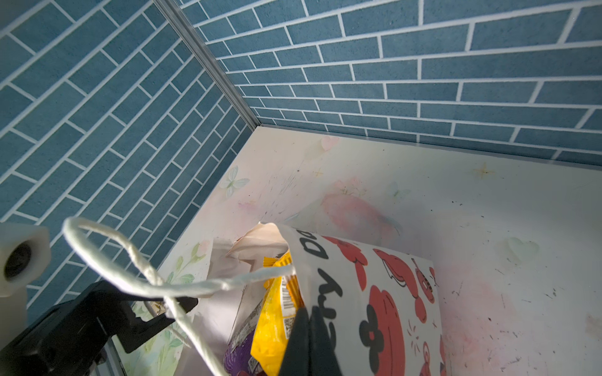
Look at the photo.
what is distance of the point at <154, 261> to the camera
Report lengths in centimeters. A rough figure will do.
65 cm.

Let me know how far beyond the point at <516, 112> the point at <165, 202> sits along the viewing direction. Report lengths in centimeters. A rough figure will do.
30 cm.

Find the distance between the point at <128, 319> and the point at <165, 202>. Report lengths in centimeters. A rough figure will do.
54 cm.

